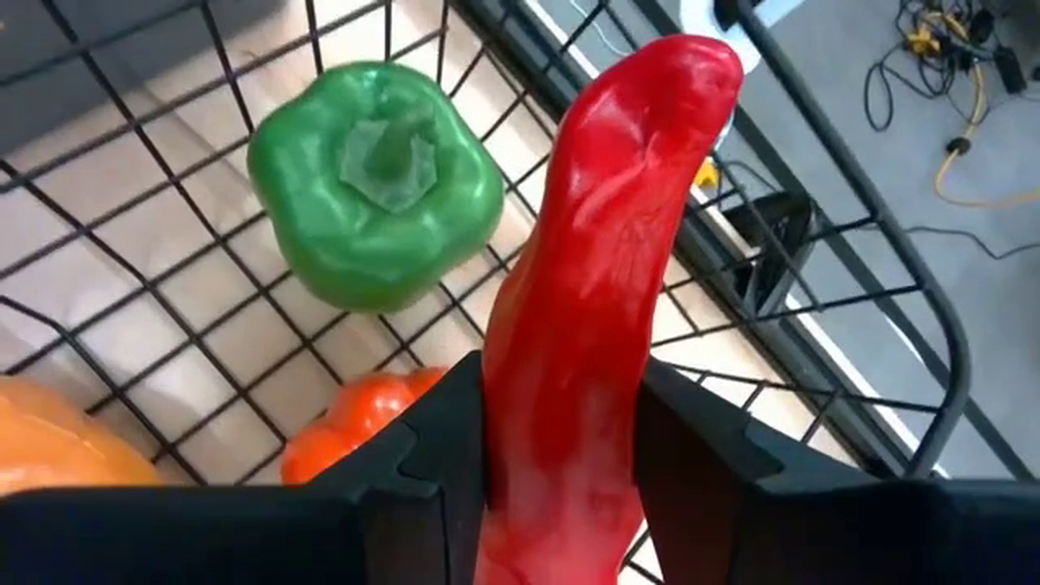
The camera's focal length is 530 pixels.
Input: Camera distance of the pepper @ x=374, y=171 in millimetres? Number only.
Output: 149
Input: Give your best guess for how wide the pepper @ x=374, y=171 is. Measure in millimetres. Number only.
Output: 65
